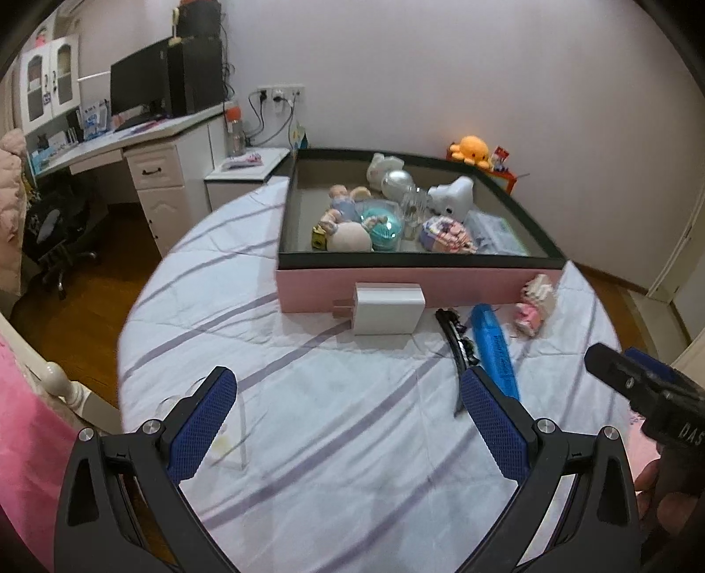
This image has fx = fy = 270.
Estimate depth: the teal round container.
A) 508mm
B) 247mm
B)
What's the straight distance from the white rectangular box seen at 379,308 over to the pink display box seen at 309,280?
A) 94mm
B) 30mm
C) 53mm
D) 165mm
C)
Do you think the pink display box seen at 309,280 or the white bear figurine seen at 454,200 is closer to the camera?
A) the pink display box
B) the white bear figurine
A)
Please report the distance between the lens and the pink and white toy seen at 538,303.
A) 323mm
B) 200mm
B)
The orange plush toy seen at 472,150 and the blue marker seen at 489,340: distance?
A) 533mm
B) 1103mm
B)
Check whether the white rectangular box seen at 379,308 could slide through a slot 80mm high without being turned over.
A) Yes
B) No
A)
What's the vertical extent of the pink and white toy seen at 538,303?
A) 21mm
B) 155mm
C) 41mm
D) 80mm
C)
